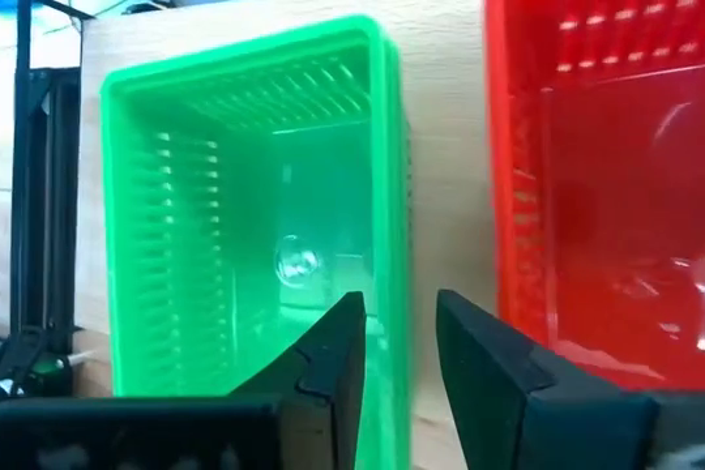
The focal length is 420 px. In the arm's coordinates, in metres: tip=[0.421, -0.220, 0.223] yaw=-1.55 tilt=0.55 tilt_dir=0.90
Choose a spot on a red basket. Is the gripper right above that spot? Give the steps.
Red basket: at (633, 78)
Spot straight below the gripper: (468, 277)
Offset right in the picture ≈ 0.059 m
Offset up in the picture ≈ 0.072 m
Picture right, in the arm's axes = (cos(yaw), sin(yaw)) = (cos(-1.55), sin(-1.55)) = (0.021, -1.000)
Picture up, in the arm's axes = (-sin(yaw), cos(yaw)) = (1.000, 0.021)
Move = offset right · picture right + offset up · picture up = 0.059 · (0.021, -1.000) + 0.072 · (1.000, 0.021) = (0.073, -0.057) m
Goal = tip + move = (0.421, -0.220) + (0.073, -0.057) = (0.494, -0.277) m
Length of the move = √(0.073² + (-0.057)²) = 0.093 m
Lined up (within 0.02 m)? 0.093 ≥ 0.02, so no
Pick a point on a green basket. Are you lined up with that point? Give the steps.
Green basket: at (256, 156)
Spot straight below the gripper: (468, 277)
Offset right in the picture ≈ -0.104 m
Offset up in the picture ≈ 0.058 m
Picture right, in the arm's axes = (cos(yaw), sin(yaw)) = (cos(-1.55), sin(-1.55)) = (0.021, -1.000)
Picture up, in the arm's axes = (-sin(yaw), cos(yaw)) = (1.000, 0.021)
Move = offset right · picture right + offset up · picture up = -0.104 · (0.021, -1.000) + 0.058 · (1.000, 0.021) = (0.056, 0.105) m
Goal = tip + move = (0.421, -0.220) + (0.056, 0.105) = (0.477, -0.115) m
Length of the move = √(0.056² + 0.105²) = 0.119 m
Lined up (within 0.02 m)? 0.119 ≥ 0.02, so no
